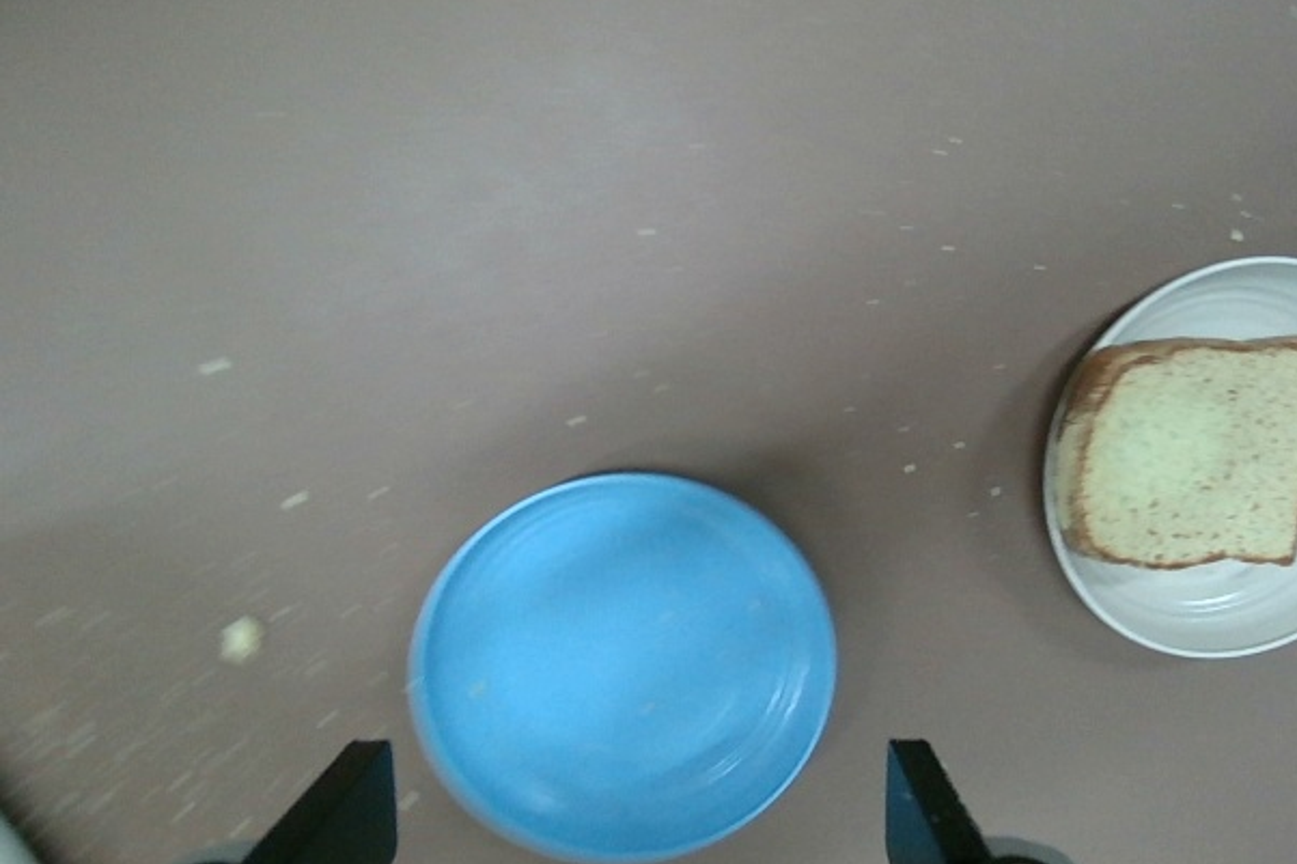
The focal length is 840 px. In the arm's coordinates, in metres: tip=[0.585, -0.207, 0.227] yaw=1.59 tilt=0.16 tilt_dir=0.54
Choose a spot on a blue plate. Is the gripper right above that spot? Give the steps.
Blue plate: at (625, 660)
Going straight down, the gripper lands at: (635, 461)
Error right in the picture ≈ -0.008 m
Error up in the picture ≈ -0.100 m
Picture right, in the arm's axes = (cos(yaw), sin(yaw)) = (cos(1.59), sin(1.59)) = (-0.019, 1.000)
Picture up, in the arm's axes = (-sin(yaw), cos(yaw)) = (-1.000, -0.019)
Move = error right × picture right + error up × picture up = -0.008 × (-0.019, 1.000) + (-0.100) × (-1.000, -0.019) = (0.100, -0.006) m
Goal = tip + move = (0.585, -0.207) + (0.100, -0.006) = (0.685, -0.213) m
Length of the move = √(0.100² + (-0.006)²) = 0.100 m
Lined up (within 0.02 m)? 0.100 ≥ 0.02, so no
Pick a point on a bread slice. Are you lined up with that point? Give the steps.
Bread slice: at (1186, 449)
Going straight down, the gripper lands at: (635, 461)
Error right in the picture ≈ 0.253 m
Error up in the picture ≈ 0.004 m
Picture right, in the arm's axes = (cos(yaw), sin(yaw)) = (cos(1.59), sin(1.59)) = (-0.019, 1.000)
Picture up, in the arm's axes = (-sin(yaw), cos(yaw)) = (-1.000, -0.019)
Move = error right × picture right + error up × picture up = 0.253 × (-0.019, 1.000) + 0.004 × (-1.000, -0.019) = (-0.009, 0.253) m
Goal = tip + move = (0.585, -0.207) + (-0.009, 0.253) = (0.576, 0.046) m
Length of the move = √((-0.009)² + 0.253²) = 0.253 m
Lined up (within 0.02 m)? 0.253 ≥ 0.02, so no
